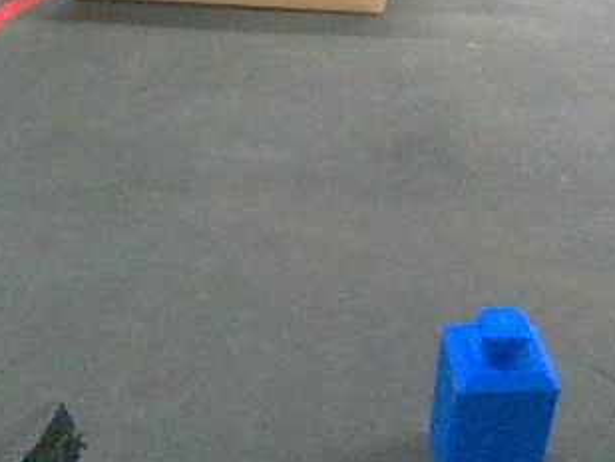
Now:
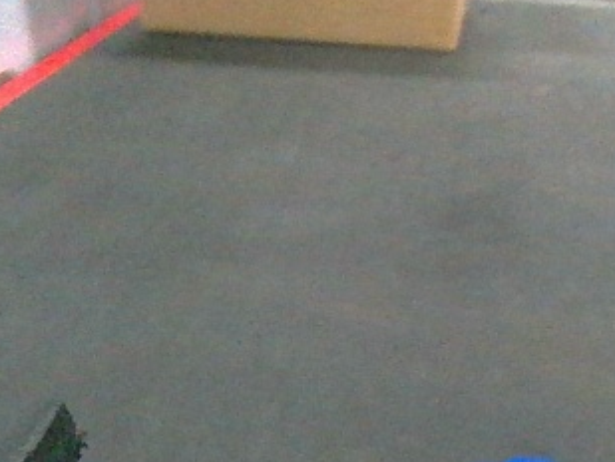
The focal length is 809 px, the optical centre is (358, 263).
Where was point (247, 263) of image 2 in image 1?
[205, 195]
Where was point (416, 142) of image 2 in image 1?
[355, 91]
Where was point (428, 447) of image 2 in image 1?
[397, 336]
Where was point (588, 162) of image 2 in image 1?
[517, 104]
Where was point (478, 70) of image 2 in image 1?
[407, 30]
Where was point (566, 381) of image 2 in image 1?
[516, 279]
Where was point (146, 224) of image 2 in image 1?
[99, 165]
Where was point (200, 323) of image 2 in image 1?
[165, 246]
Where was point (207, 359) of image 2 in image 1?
[178, 275]
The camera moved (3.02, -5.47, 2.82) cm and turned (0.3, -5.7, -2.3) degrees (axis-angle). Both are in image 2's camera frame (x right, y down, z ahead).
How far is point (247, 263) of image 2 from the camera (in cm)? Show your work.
In image 1: (205, 195)
Lens distortion: small
Without the rotation = (205, 195) rotated by (-0.3, 5.7, 2.3) degrees = (290, 196)
Parallax in y = 196 - 263 = -67 px
Pixels from centre = 196 - 263 = -67 px
Depth = (focal length × move down - pixels from centre × move ahead) / parallax = (809 × (-5.47) - (-67) × 2.82) / (-67) = (-4425.23 - (-188.94)) / (-67) = -4236.29 / (-67) = 63.2 cm
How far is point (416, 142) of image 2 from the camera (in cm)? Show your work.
In image 1: (355, 91)
Lens distortion: small
Without the rotation = (355, 91) rotated by (-0.3, 5.7, 2.3) degrees = (443, 96)
Parallax in y = 96 - 142 = -46 px
Pixels from centre = 96 - 263 = -167 px
Depth = (focal length × move down - pixels from centre × move ahead) / parallax = (809 × (-5.47) - (-167) × 2.82) / (-46) = (-4425.23 - (-470.94)) / (-46) = -3954.29 / (-46) = 86.0 cm
